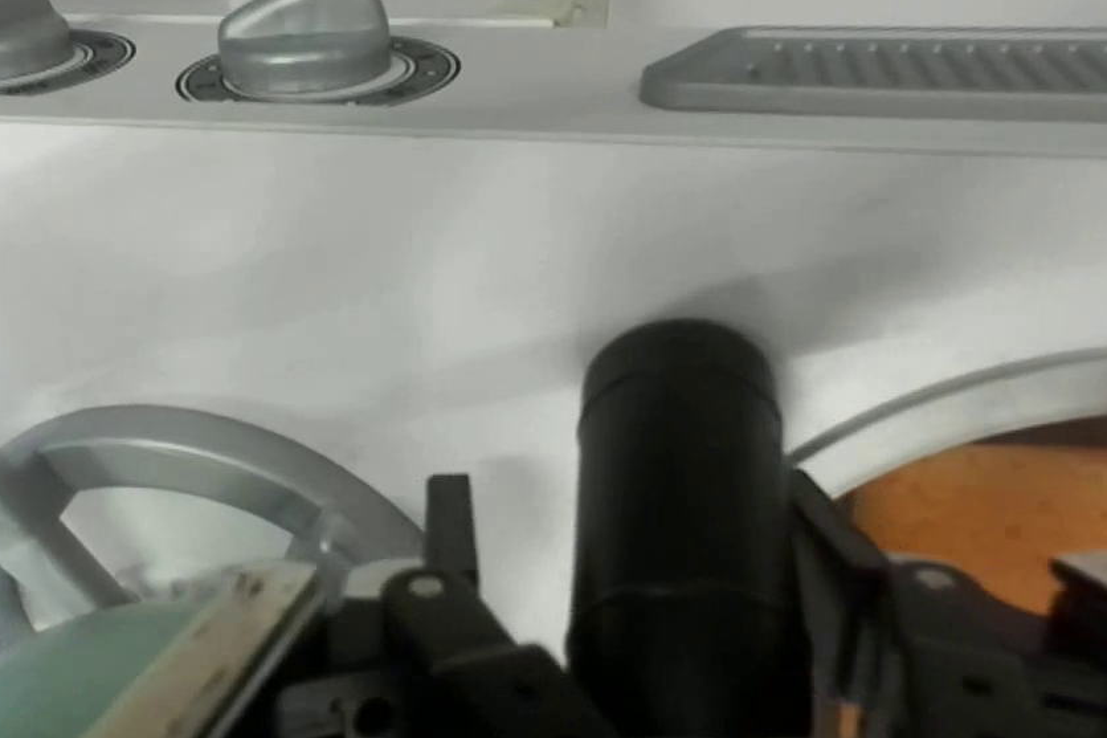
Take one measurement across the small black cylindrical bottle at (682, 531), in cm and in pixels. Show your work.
Actual size: about 3.2 cm
Opposite edges: (575, 540), (789, 524)
Size in pixels = sqrt((789 - 575)^2 + (540 - 524)^2) = 215 px
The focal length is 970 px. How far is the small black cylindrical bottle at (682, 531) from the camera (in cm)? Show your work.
Depth = focal length * actual size / size in pixels = 970 * 3.2 / 215 = 14.4 cm
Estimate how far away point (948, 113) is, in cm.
15.4
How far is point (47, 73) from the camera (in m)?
0.21
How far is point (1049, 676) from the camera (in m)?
0.11
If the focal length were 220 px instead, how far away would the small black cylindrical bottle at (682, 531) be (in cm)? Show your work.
Depth = focal length * actual size / size in pixels = 220 * 3.2 / 215 = 3.3 cm
